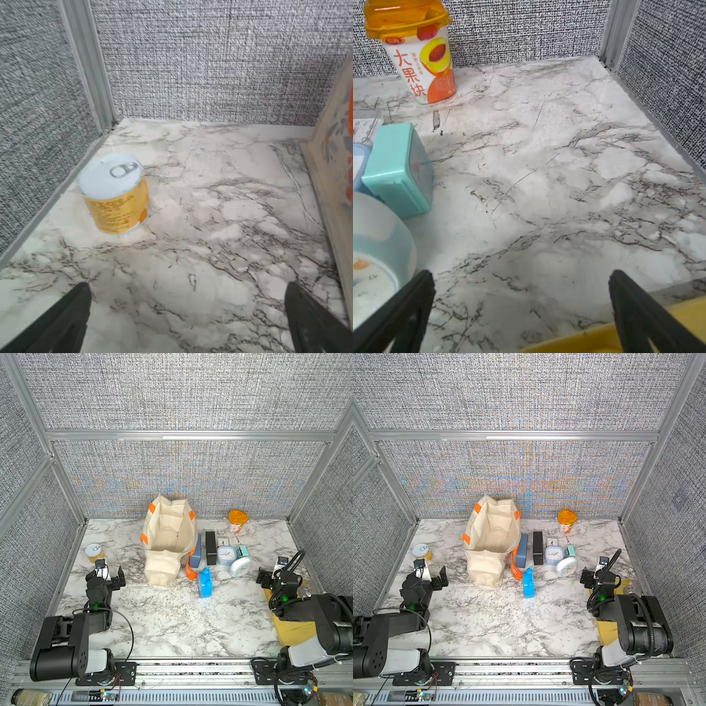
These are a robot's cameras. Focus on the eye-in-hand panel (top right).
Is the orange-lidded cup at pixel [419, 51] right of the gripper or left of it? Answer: left
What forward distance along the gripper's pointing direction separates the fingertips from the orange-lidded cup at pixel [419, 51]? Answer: 217 mm
